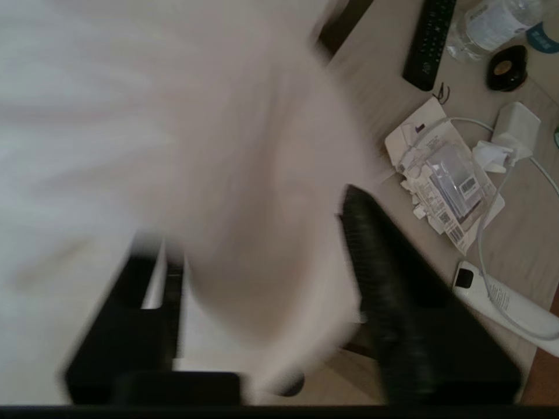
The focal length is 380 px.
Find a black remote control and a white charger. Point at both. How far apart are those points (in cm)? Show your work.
Black remote control: pixel (430, 43), depth ≈ 48.2 cm
White charger: pixel (516, 129), depth ≈ 49.7 cm
Offset in the image plane ≈ 16.2 cm
Depth offset = 49.7 - 48.2 = 1.5 cm
Straight-line distance = √(offset in the image plane² + depth offset²) = √(16.2² + 1.5²) = 16.3 cm
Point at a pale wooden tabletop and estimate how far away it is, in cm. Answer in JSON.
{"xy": [531, 244], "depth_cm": 51.6}
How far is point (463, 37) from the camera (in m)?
0.496
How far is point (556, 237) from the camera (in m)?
0.542
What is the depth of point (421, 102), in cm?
47.7
